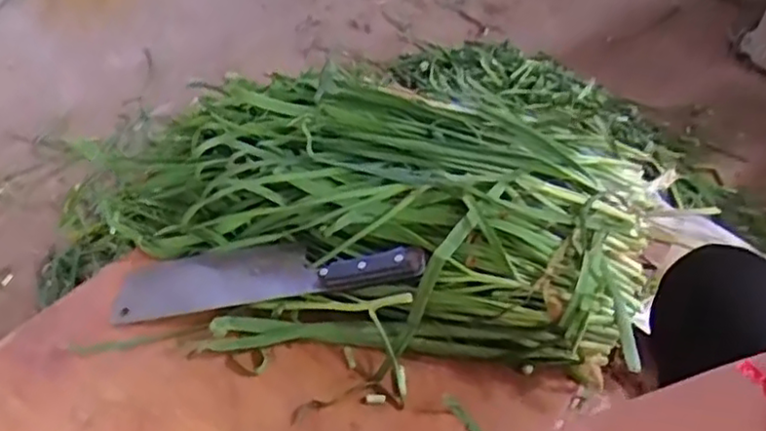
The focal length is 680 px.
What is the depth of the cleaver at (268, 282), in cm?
59.5
